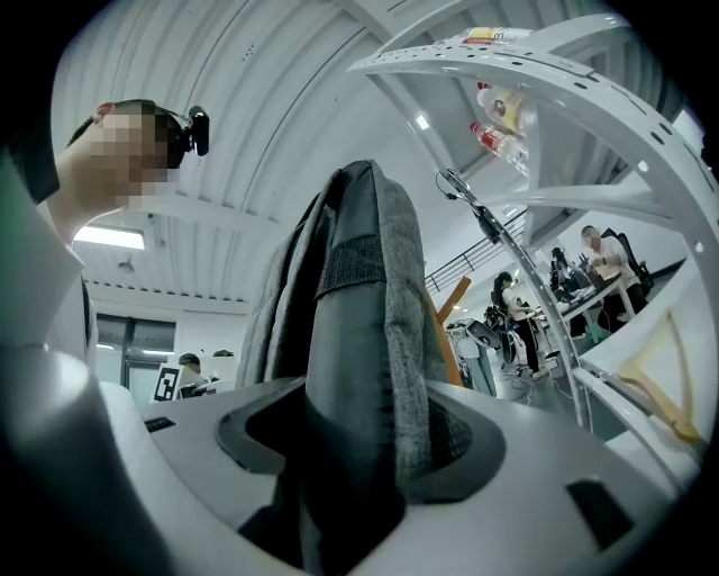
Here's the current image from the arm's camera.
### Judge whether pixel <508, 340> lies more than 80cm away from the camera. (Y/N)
Y

